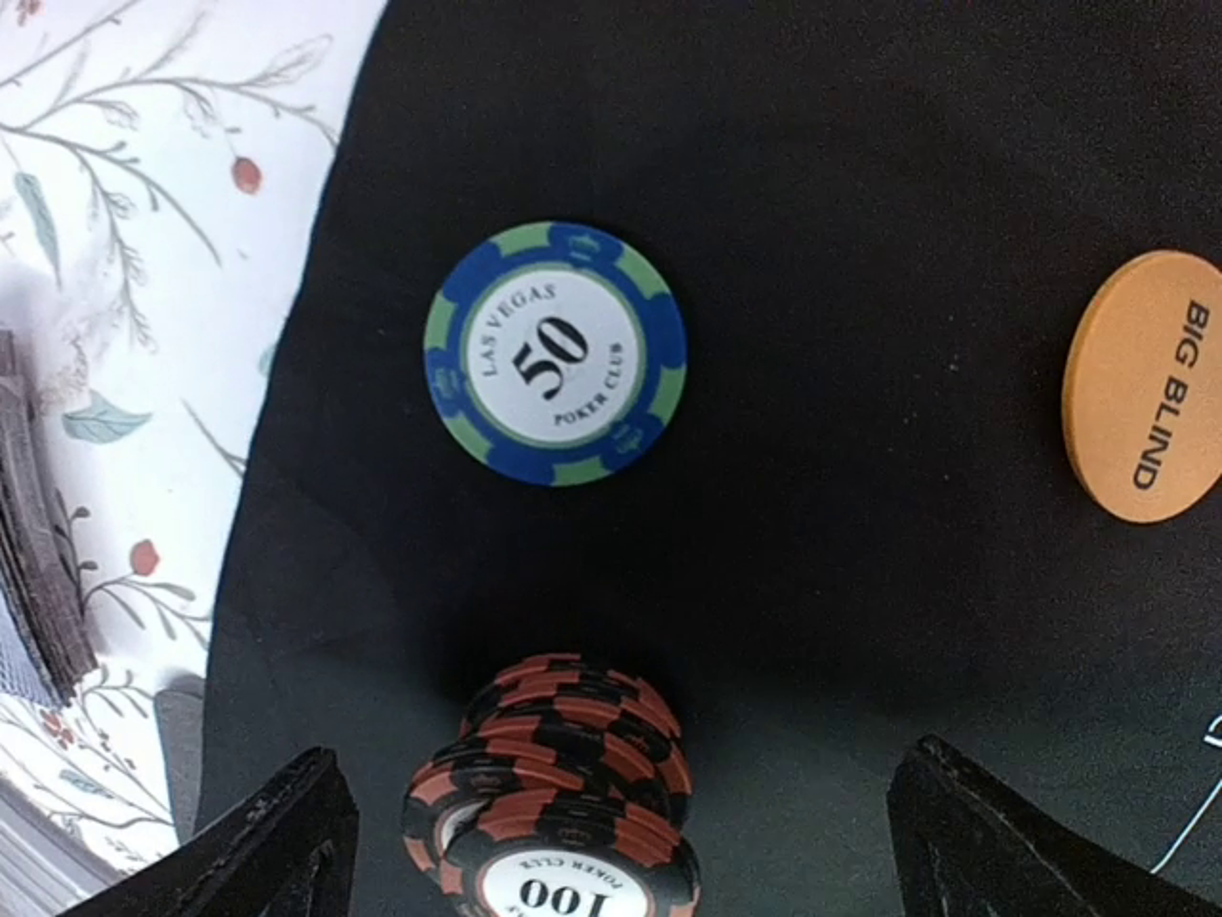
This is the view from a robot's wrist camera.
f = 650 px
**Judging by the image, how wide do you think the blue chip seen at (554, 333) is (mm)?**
~39 millimetres

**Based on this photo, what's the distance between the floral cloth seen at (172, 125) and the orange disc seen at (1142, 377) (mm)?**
~180 millimetres

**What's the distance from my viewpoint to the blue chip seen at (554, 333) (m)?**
~0.094 metres

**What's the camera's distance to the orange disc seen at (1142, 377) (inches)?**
~3.3 inches

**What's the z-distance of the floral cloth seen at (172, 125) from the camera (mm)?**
~93 millimetres

